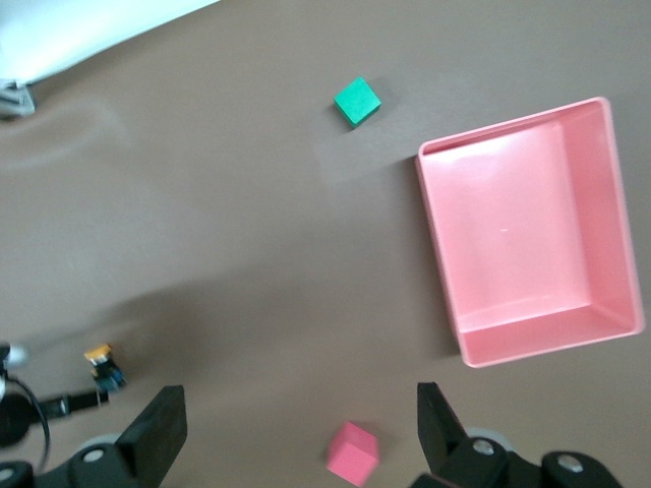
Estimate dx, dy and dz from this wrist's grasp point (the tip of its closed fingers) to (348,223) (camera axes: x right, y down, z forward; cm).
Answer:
(4.4, -9.6, 46.9)

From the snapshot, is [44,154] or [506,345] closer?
[506,345]

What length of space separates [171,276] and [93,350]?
0.677 feet

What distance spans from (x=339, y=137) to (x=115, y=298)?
470 millimetres

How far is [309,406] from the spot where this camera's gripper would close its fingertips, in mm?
570

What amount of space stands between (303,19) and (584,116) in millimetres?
422

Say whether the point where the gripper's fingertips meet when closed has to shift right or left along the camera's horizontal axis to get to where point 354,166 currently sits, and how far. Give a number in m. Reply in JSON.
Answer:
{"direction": "right", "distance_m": 0.052}

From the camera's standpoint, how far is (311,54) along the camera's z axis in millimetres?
594

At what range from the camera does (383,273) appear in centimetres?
64.2

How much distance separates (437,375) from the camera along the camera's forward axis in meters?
0.664

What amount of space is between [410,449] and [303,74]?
25.76 inches

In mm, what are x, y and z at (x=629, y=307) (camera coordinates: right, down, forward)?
(422, 87, 546)

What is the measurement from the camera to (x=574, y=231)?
1.996 ft

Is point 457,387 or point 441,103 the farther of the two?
point 457,387

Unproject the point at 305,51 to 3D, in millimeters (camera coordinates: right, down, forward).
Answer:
(-34, -295, 594)

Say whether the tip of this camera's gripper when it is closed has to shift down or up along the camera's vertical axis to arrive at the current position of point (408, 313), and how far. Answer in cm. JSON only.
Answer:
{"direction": "down", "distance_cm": 5.3}

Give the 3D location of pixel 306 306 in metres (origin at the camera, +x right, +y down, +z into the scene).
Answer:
(-0.036, 0.102, 0.659)

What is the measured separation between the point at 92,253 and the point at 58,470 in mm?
657

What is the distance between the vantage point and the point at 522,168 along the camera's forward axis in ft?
1.965

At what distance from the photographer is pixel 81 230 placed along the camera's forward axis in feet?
2.174

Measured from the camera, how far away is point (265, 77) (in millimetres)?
604

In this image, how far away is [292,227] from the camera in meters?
0.639

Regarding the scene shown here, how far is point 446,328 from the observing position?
2.131ft

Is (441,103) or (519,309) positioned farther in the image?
(519,309)

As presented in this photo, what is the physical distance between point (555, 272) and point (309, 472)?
1.796 ft
